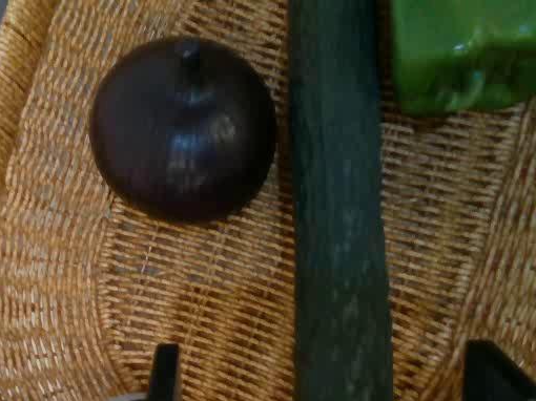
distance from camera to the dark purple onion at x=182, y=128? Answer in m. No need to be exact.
0.25

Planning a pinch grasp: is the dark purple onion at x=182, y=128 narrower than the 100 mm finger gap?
Yes.

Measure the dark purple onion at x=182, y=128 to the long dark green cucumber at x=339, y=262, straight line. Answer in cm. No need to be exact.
8

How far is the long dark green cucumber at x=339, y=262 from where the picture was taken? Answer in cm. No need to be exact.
24

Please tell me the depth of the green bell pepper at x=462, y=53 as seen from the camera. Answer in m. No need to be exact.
0.23

